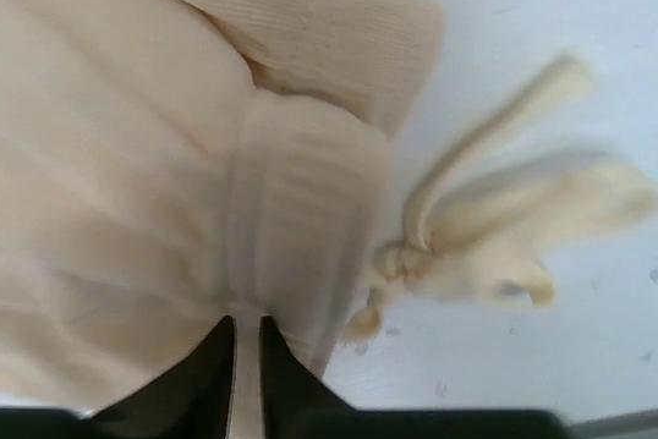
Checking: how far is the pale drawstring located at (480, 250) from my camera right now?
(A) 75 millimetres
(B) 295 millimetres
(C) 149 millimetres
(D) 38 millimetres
C
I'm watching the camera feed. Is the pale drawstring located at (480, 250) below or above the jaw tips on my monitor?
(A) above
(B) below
A
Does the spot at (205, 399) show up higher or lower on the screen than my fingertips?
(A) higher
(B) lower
B
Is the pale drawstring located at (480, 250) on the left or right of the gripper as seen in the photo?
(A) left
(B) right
B
